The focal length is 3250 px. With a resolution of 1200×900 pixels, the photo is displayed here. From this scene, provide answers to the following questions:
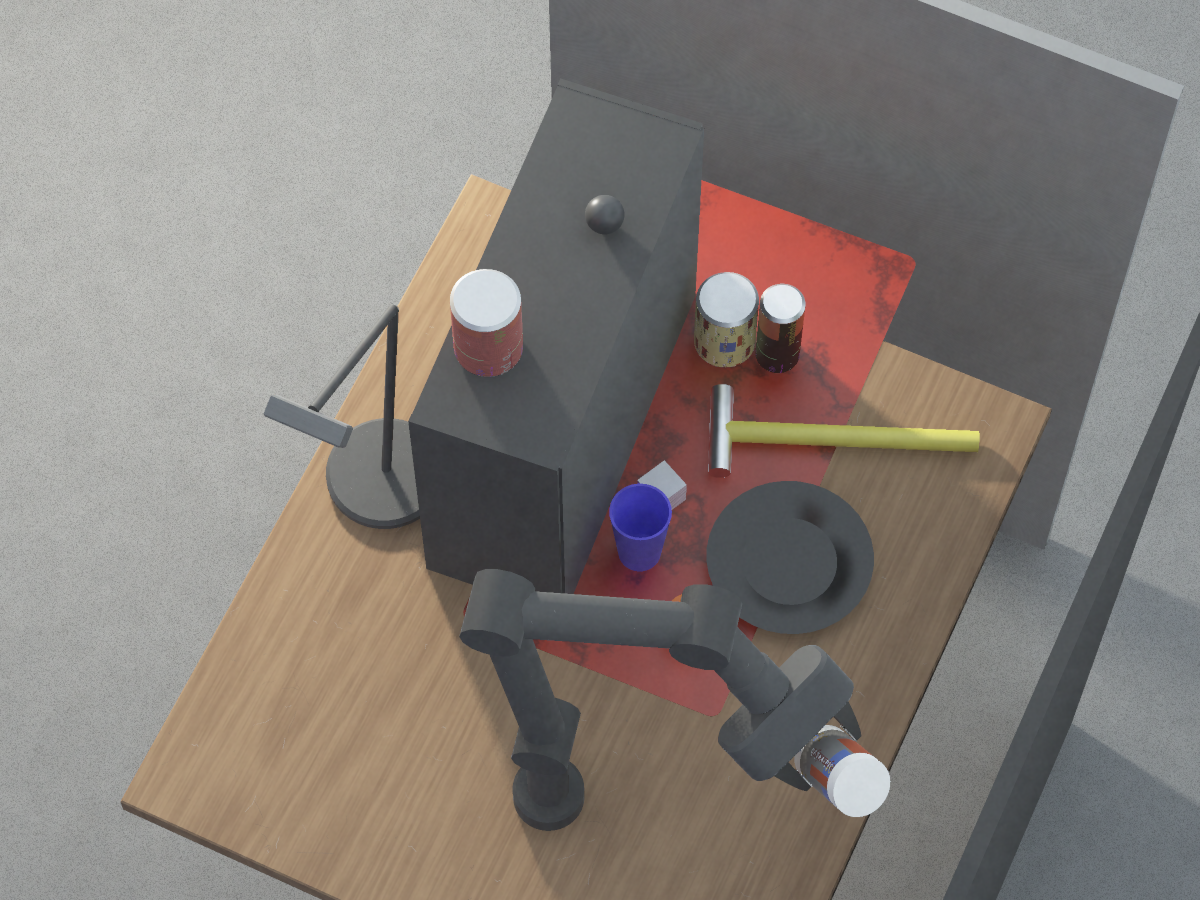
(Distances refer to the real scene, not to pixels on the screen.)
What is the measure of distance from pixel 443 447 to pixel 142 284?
1626 millimetres

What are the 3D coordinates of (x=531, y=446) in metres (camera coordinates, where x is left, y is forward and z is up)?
(0.072, 3.417, 0.004)

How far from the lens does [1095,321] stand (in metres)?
4.154

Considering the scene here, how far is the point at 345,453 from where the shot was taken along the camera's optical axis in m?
3.823

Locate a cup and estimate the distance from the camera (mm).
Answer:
[640, 525], 3776 mm

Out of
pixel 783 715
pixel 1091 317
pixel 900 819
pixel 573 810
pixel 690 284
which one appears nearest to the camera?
pixel 783 715

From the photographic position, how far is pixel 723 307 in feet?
12.475

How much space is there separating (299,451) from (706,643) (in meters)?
1.734

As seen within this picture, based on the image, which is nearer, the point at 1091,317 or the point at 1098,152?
the point at 1098,152

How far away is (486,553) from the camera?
144.50 inches

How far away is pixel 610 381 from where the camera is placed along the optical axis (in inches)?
138.89

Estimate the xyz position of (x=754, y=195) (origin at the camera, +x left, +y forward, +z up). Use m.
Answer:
(-0.203, 4.264, 0.334)

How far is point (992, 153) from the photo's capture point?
154.51 inches

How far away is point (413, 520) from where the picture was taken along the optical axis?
379.4cm

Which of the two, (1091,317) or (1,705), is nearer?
(1091,317)

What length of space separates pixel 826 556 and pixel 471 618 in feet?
2.365

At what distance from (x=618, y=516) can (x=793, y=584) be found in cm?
22.1

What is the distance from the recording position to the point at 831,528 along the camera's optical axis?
379.1cm
